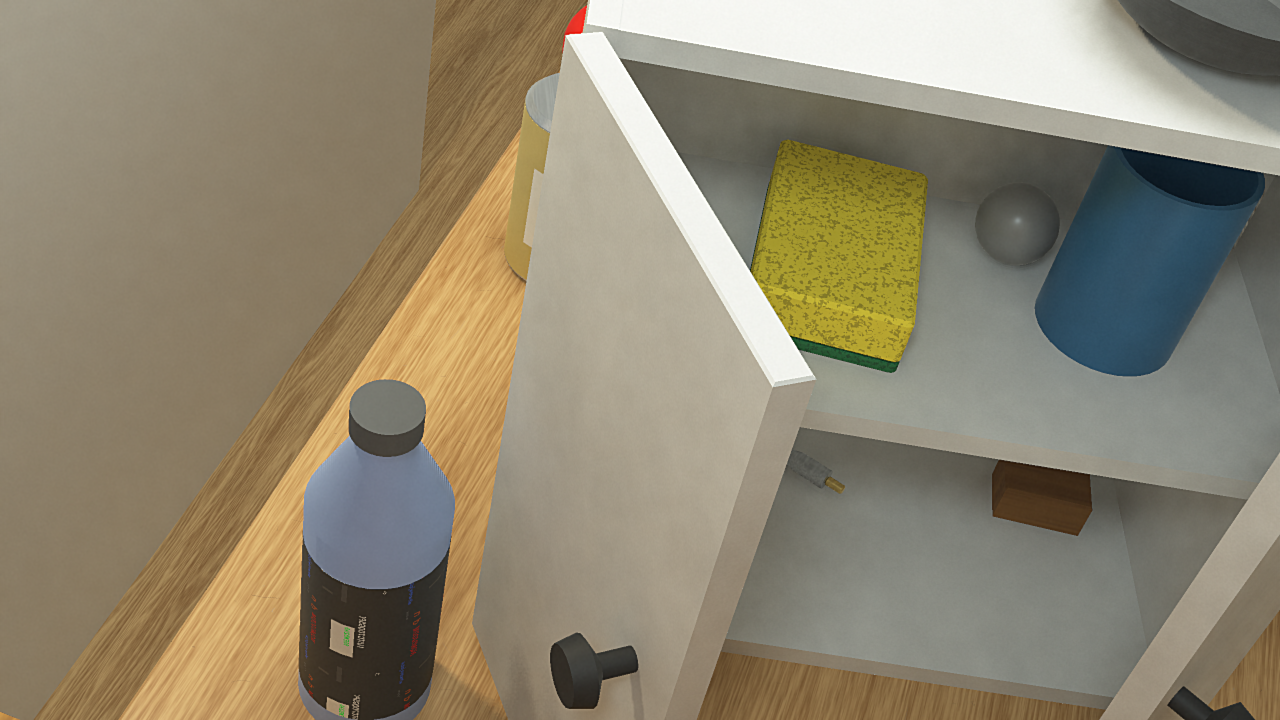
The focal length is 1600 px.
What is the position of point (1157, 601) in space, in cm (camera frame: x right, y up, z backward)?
(27.3, -12.7, -84.2)

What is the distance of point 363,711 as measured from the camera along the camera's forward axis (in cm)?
72.7

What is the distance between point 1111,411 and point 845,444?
22.0cm

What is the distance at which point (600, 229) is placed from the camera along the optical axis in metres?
0.55

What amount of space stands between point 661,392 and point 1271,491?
19.8 centimetres

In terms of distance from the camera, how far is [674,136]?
2.597 feet

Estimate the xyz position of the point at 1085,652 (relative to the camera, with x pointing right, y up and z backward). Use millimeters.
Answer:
(233, -153, -836)

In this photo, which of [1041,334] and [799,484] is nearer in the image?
[1041,334]

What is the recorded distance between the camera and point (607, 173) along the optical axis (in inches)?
21.11

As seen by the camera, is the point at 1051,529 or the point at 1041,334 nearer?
the point at 1041,334

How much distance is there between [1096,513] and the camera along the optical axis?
0.91m

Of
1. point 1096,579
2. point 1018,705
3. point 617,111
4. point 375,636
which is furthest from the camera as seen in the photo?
point 1096,579

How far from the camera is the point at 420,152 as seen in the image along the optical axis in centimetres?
213.9

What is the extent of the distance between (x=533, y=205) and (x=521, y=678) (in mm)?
316

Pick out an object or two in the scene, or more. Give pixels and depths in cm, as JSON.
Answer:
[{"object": "mug", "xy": [1142, 257], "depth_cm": 68.8}, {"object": "bottle", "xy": [374, 563], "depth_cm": 65.1}]

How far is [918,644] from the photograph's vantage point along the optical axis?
0.82 m

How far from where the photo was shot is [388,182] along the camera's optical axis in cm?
204.8

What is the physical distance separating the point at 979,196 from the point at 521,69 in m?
1.70
